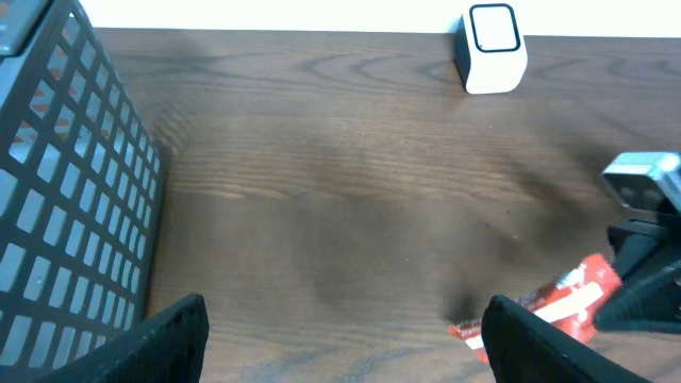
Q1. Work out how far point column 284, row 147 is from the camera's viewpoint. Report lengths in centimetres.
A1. About 50.3cm.

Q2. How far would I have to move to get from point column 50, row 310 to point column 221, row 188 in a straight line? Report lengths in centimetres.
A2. I get 25.0cm.

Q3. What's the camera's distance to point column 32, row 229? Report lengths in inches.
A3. Approximately 8.7in.

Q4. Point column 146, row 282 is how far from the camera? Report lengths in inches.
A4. Approximately 15.4in.

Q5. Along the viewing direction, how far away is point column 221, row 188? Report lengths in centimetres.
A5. Somewhere near 46.9cm.

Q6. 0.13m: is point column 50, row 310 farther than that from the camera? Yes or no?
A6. Yes.

